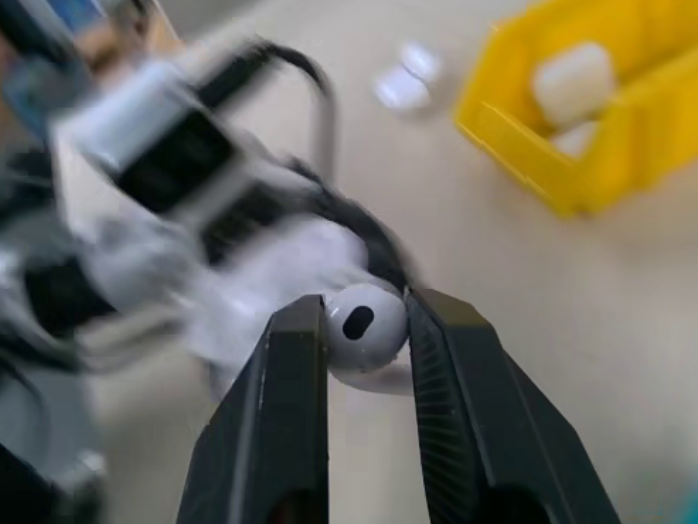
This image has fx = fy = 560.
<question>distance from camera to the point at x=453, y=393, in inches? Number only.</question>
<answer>2.6</answer>
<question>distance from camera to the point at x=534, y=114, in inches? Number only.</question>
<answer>15.3</answer>
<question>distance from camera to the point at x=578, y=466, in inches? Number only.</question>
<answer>2.4</answer>
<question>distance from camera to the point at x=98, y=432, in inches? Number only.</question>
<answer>14.6</answer>
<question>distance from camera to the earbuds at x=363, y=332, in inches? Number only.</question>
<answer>3.8</answer>
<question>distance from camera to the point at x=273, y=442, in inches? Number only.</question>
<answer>2.4</answer>
